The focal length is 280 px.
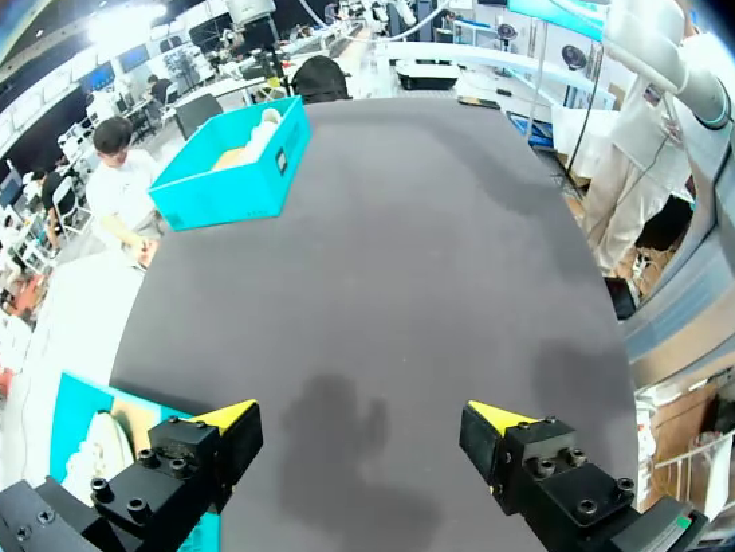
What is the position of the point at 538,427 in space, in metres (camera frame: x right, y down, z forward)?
(0.055, 0.047, 0.068)

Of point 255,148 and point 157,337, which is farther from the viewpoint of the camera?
point 255,148

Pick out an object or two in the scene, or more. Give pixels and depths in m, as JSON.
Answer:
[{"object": "black table", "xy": [393, 238], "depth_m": 0.494}]

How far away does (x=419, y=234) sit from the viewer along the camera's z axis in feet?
1.624

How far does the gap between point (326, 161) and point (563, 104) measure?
3861 millimetres

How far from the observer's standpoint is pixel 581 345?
0.345 meters

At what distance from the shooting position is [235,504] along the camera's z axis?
10.13 inches

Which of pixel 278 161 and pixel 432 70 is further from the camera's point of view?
pixel 432 70

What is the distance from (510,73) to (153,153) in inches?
247.69

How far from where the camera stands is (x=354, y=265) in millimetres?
467

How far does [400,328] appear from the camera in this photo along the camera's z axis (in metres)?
0.396

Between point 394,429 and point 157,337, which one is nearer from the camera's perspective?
point 394,429

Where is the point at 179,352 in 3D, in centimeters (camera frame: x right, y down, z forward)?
(-32.4, 12.5, 39.7)

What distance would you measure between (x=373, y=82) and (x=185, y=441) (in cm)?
368.1

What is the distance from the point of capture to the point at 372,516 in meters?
0.250

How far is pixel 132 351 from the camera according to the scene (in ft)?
1.324

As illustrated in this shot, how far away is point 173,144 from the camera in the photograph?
3217 mm

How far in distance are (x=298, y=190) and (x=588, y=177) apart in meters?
2.053
